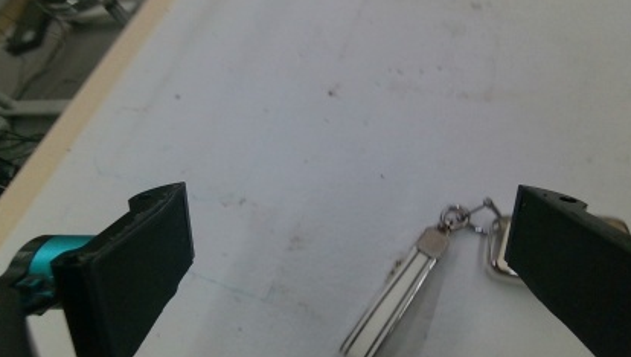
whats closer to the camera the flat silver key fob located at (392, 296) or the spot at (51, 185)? The flat silver key fob located at (392, 296)
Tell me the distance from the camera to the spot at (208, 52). About 33.7 cm
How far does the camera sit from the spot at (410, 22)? About 29.0 cm
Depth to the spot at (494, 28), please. About 26.6 cm
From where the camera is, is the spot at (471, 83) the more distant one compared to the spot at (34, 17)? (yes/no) No
